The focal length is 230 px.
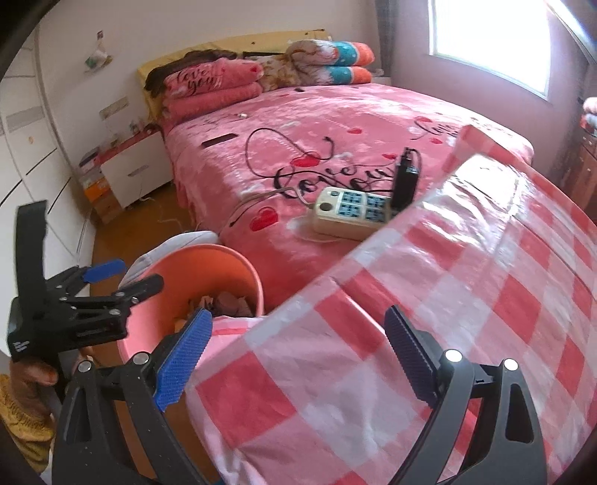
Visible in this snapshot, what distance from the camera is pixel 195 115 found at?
1.149m

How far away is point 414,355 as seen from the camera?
0.077 metres

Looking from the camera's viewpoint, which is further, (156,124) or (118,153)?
(156,124)

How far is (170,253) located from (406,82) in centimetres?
296.0

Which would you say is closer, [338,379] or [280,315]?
[338,379]

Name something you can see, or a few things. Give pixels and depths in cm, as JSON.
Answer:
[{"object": "checked tablecloth", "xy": [466, 298], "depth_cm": 15.4}, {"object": "bin", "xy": [209, 269], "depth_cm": 34.3}]

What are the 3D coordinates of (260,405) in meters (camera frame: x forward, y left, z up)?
(0.124, 0.026, -0.104)

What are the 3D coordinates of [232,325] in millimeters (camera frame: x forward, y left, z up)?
(208, 66, -76)

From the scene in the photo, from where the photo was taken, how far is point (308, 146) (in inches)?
24.26

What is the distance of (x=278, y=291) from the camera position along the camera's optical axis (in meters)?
0.310

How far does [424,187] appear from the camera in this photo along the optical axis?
0.421 m

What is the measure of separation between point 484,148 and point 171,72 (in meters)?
1.571

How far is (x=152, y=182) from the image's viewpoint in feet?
4.547

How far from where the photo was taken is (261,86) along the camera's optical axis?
1.356 meters

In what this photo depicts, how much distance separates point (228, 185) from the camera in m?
0.503

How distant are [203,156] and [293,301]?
673 mm

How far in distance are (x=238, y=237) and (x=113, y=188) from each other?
149.7 cm

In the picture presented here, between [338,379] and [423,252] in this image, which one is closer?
[338,379]
